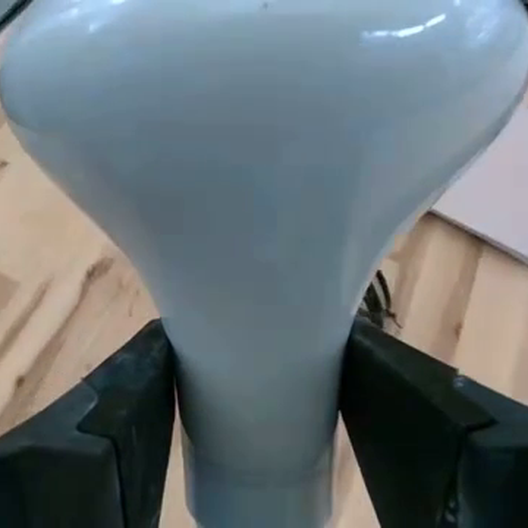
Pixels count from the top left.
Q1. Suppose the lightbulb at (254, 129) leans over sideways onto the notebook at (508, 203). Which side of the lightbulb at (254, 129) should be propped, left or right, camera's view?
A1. Right.

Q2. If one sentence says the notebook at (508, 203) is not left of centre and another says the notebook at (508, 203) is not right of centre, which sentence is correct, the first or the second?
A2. The first.

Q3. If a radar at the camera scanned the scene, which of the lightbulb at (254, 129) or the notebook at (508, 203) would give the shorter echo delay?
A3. The lightbulb.

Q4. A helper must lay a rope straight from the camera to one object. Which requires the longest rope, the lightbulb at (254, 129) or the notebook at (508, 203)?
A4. The notebook.

